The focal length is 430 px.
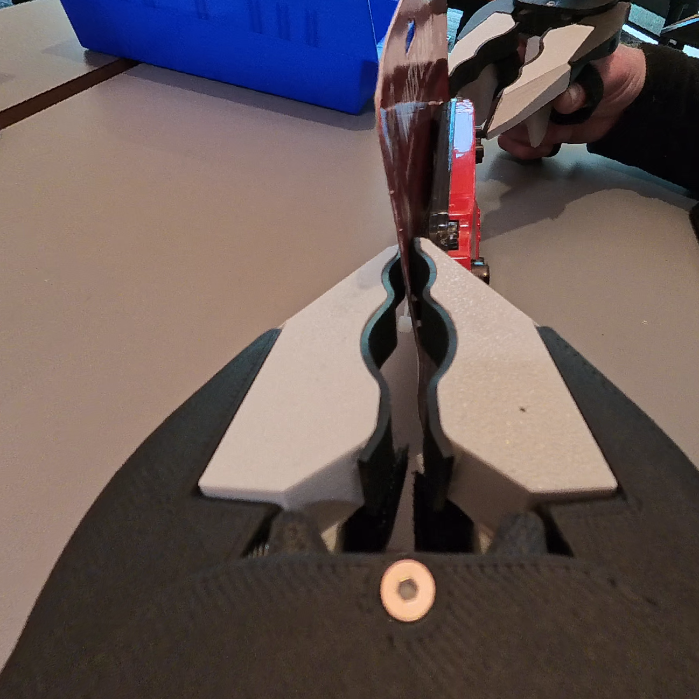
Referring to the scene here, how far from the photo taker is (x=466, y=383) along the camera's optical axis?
3.17 inches

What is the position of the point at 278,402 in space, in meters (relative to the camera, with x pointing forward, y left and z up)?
(0.082, 0.012, -0.008)

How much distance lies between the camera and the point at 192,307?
23.3 cm

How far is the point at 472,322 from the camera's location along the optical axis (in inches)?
3.68

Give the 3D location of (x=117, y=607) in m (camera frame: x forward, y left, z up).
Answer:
(0.061, 0.026, -0.029)

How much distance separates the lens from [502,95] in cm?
21.8

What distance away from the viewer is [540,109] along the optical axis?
0.793ft

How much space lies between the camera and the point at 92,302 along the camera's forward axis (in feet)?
0.76

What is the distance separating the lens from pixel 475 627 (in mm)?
49

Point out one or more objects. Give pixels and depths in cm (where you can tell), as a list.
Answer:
- red handheld water toy (462, 175)
- red backing card (412, 108): 12.1 cm
- grey table (146, 220): 27.0 cm

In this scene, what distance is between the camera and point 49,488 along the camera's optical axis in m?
0.18

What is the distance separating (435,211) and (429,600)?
132mm

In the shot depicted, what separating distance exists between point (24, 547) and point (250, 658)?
0.16 metres

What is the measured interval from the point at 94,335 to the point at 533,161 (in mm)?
342

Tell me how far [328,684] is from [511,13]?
0.35 metres
